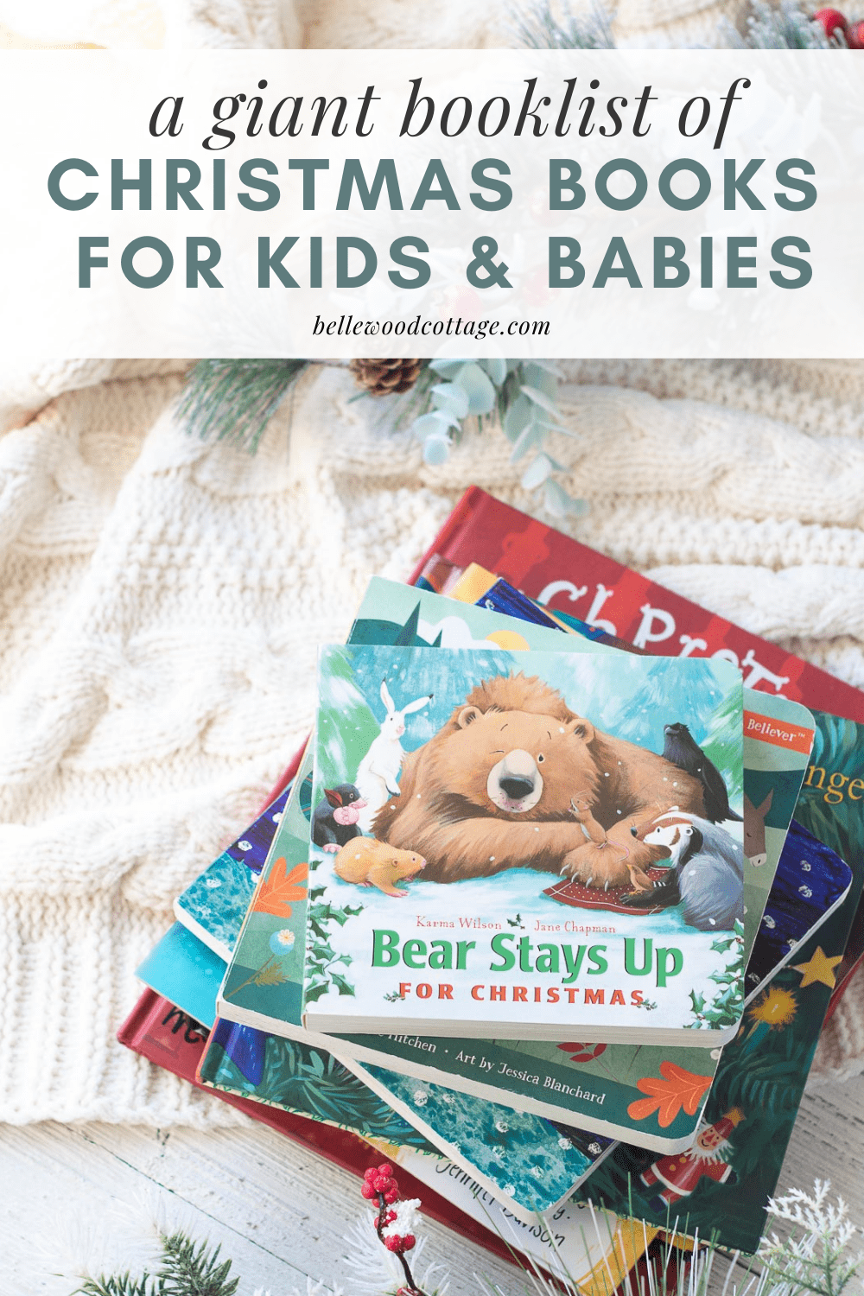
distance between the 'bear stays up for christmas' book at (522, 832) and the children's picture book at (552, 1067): 10 centimeters
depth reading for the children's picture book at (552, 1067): 61 centimeters
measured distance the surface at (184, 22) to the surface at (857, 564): 43 centimeters
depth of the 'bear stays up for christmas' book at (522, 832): 61 centimeters
